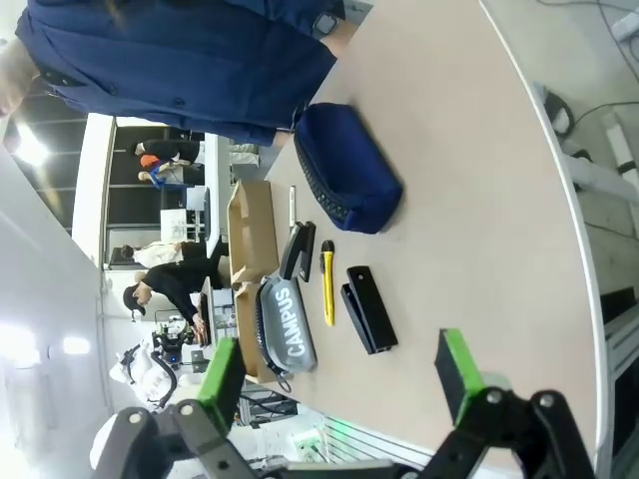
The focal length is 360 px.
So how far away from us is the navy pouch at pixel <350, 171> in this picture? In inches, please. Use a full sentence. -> The navy pouch at pixel <350, 171> is at a depth of 17.3 in.
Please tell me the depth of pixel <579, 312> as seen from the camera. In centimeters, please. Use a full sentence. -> Pixel <579, 312> is at a depth of 21.9 cm.
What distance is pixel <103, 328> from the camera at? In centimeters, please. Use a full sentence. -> The estimated depth of pixel <103, 328> from the camera is 496.6 cm.
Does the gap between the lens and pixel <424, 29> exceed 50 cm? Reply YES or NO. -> NO
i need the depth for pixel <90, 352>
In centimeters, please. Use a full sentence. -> In this image, the depth of pixel <90, 352> is roughly 422.2 cm.
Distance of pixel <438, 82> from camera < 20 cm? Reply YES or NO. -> NO
